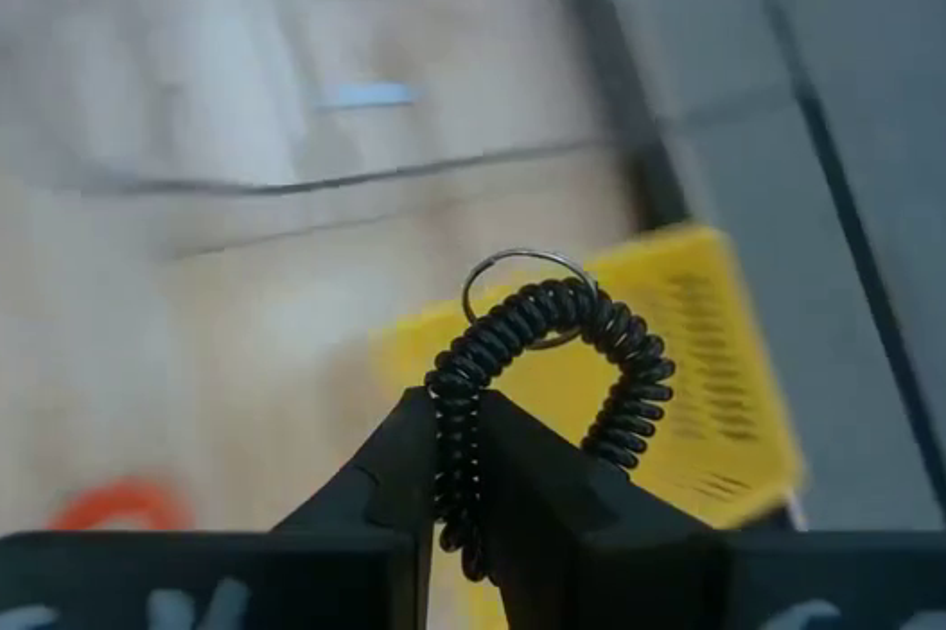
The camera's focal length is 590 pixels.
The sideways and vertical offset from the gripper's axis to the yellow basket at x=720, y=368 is 12.5 centimeters to the right and 5.4 centimeters down.
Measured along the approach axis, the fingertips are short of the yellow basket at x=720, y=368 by 12.6 centimeters.
